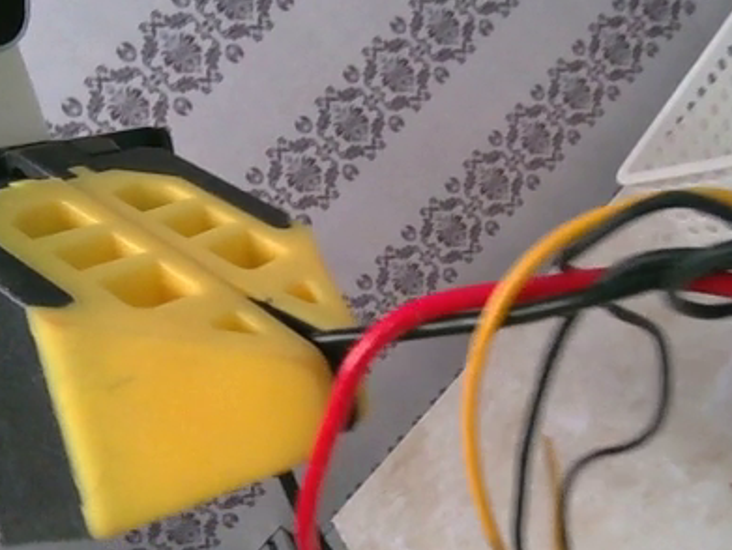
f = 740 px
Taking 350 mm as the threshold, is the spot at pixel (710, 68) beyond it from the camera?
1) No
2) Yes
Answer:
2
Guess how far the spot at pixel (122, 378) is from the lens.
1) 54 mm
2) 94 mm
3) 282 mm
4) 163 mm
Answer:
2
I'm trying to figure out if the spot at pixel (156, 189) or the spot at pixel (498, 343) is closer to the camera. Which?
1) the spot at pixel (156, 189)
2) the spot at pixel (498, 343)
Answer:
1
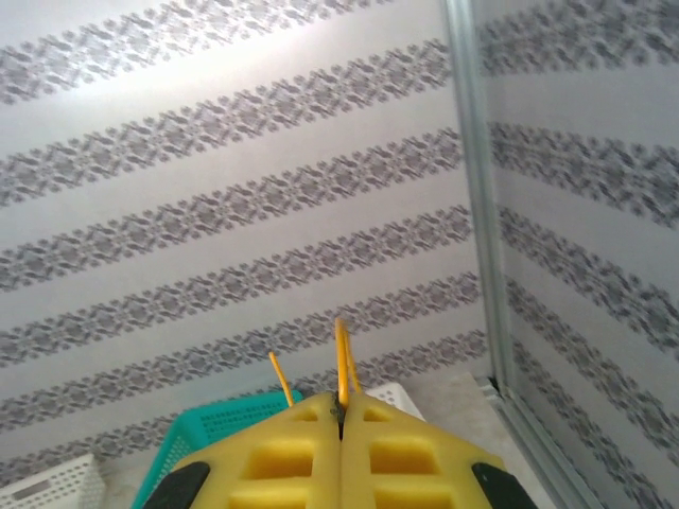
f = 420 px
Taking 320 mm as the threshold, is the spot at pixel (607, 248) beyond it from the camera?
1) No
2) Yes
Answer:
2
Guess how far the spot at pixel (188, 484) is from the lens.
1) 128 mm
2) 278 mm
3) 59 mm
Answer:
3
I'm trying to figure out if the spot at pixel (504, 478) or the spot at pixel (309, 302) is closer to the camera. Which?
1) the spot at pixel (309, 302)
2) the spot at pixel (504, 478)
Answer:
2
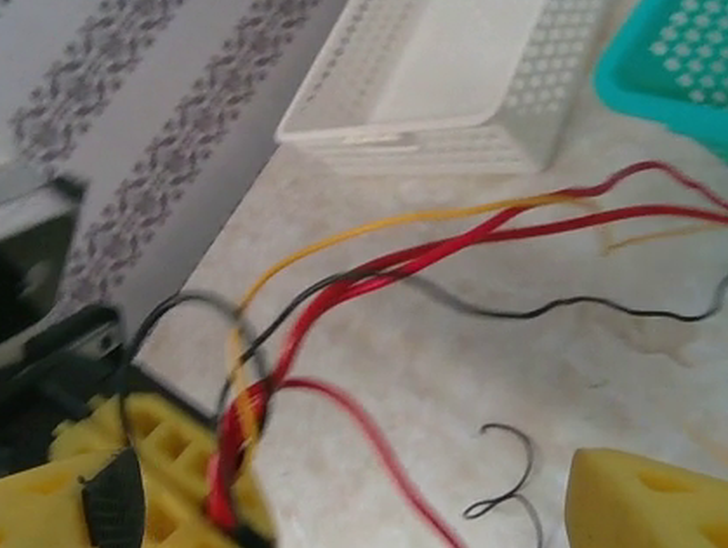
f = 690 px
Taking 800 mm as the threshold, is the spot at pixel (494, 487) beyond it from the camera?
1) Yes
2) No
Answer:
2
Guess how far the spot at pixel (405, 6) is from the lens.
1) 2941 mm
2) 1835 mm
3) 1144 mm
4) 714 mm
Answer:
4
I'm trying to figure out if the spot at pixel (291, 40) or the spot at pixel (714, 213) is closer to the camera. Which?
1) the spot at pixel (291, 40)
2) the spot at pixel (714, 213)
Answer:
2
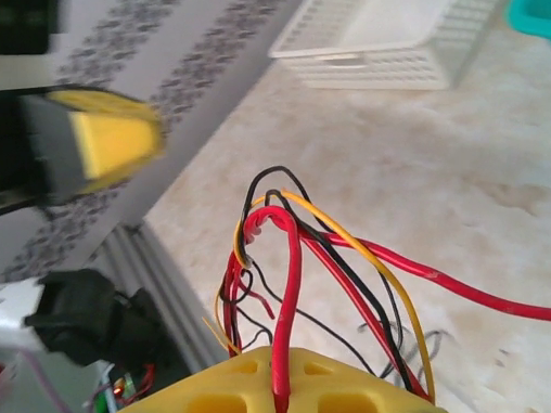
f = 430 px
Taking 700 mm as the threshold, is the spot at pixel (504, 51) beyond it from the camera?
1) Yes
2) No
Answer:
2
Guess how far the spot at pixel (520, 139) is from the lens.
1) 680 mm
2) 377 mm
Answer:
2
I'm trying to figure out if the spot at pixel (28, 166) or the spot at pixel (279, 172) is closer to the camera. Which?
1) the spot at pixel (28, 166)
2) the spot at pixel (279, 172)
Answer:
1
